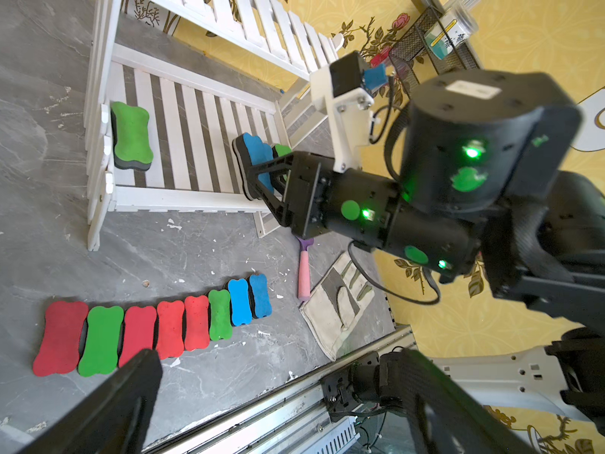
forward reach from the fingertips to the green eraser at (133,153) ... 20.9cm
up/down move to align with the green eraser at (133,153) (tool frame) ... up: 2.5cm
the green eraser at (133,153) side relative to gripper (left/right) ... left
